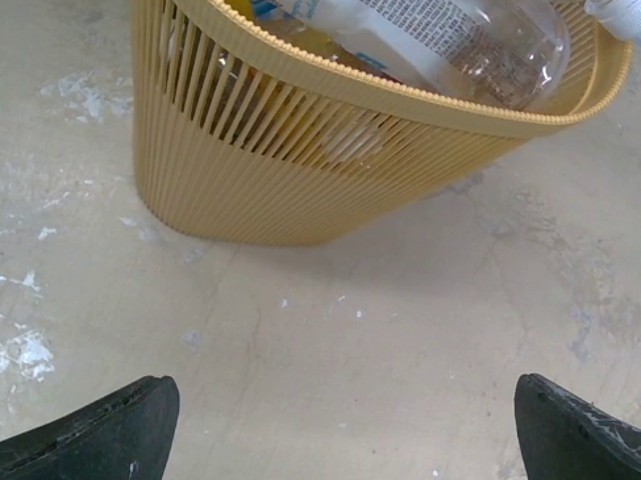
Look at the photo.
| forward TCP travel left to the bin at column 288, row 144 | 15.9 cm |
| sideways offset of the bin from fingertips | 3.4 cm left |
